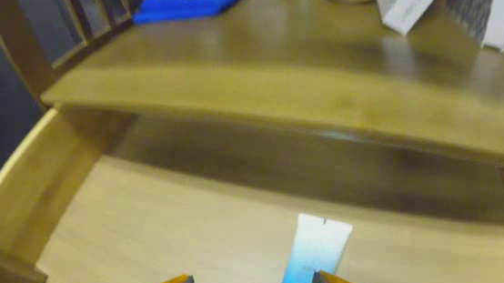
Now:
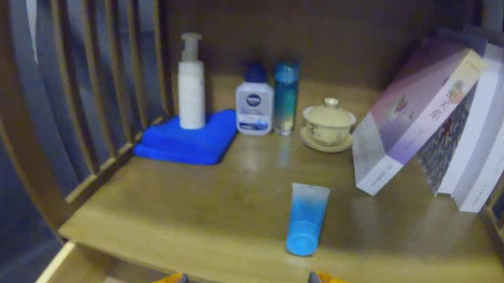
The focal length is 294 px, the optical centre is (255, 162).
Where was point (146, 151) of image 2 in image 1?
[146, 17]
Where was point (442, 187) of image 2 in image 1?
[488, 37]
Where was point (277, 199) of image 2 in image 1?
[294, 39]
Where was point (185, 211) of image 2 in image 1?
[179, 54]
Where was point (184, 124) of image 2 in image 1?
out of view
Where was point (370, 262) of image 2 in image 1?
[414, 91]
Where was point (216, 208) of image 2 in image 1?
[217, 47]
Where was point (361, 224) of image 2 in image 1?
[397, 57]
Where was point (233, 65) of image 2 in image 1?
out of view
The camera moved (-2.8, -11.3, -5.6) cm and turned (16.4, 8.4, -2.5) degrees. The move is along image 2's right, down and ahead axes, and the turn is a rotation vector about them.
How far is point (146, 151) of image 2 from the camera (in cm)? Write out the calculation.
In image 1: (146, 17)
Lens distortion: too large to triangulate
Estimated depth: about 42.0 cm
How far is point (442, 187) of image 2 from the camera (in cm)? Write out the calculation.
In image 1: (488, 37)
Lens distortion: too large to triangulate
Estimated depth: about 33.9 cm
